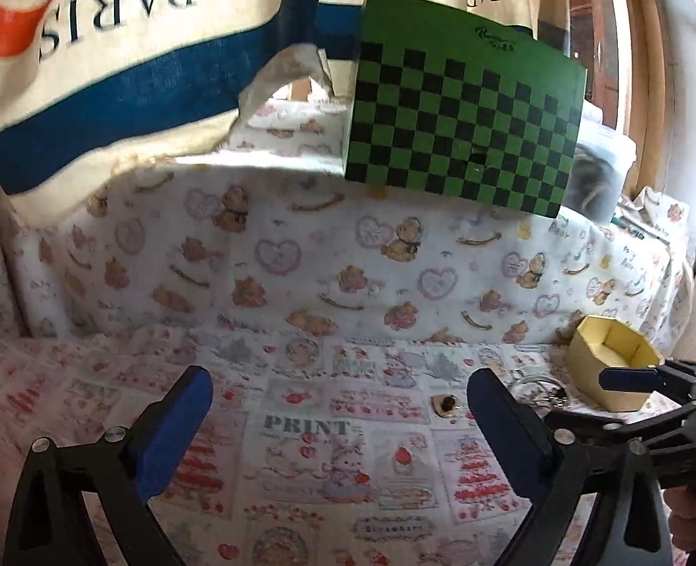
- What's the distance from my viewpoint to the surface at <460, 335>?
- ~28.7cm.
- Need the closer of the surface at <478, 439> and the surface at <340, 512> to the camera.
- The surface at <340, 512>.
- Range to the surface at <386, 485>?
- ~14.9cm.
